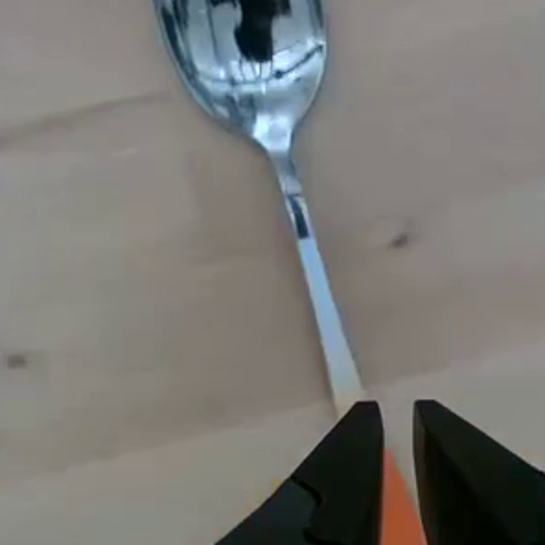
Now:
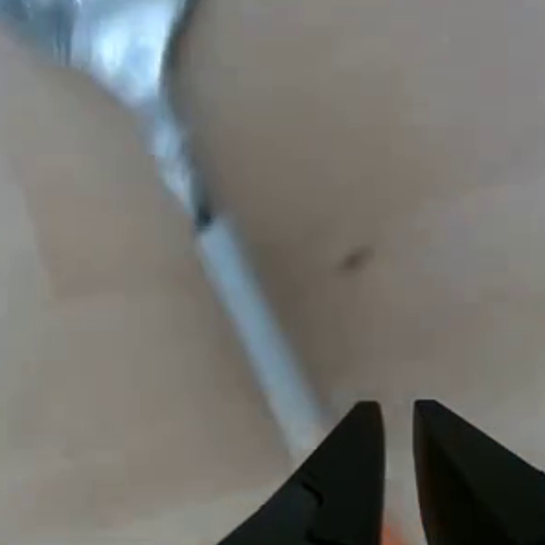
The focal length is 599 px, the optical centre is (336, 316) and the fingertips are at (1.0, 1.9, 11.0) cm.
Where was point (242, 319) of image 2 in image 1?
[318, 295]
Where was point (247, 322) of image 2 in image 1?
[321, 297]
